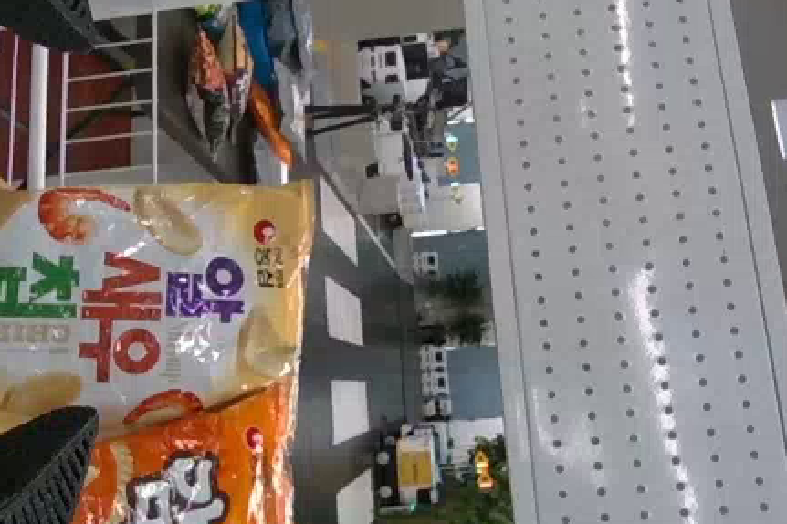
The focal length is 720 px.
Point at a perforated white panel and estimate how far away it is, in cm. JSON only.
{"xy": [647, 305], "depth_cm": 47.9}
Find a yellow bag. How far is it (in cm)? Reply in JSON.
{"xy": [119, 294], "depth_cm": 45.5}
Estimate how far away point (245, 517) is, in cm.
45.4
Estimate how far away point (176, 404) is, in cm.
46.4
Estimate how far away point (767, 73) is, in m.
2.48
